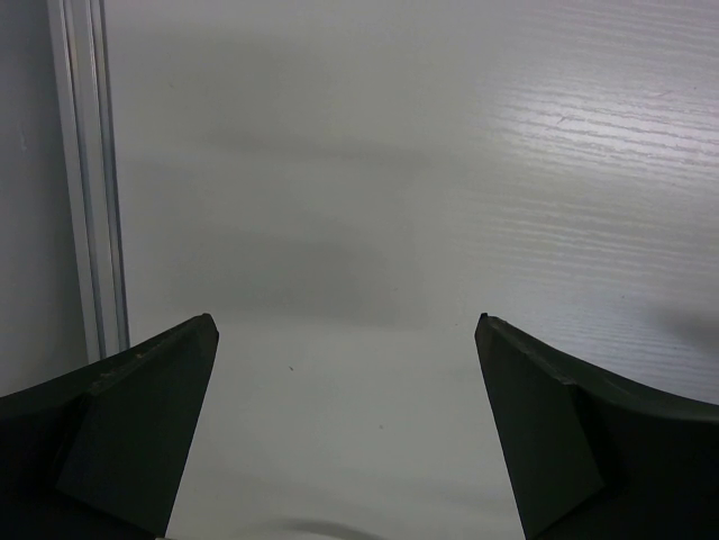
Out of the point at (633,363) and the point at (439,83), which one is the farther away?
the point at (633,363)
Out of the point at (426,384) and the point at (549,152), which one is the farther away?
the point at (426,384)
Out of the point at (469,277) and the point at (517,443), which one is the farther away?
the point at (469,277)
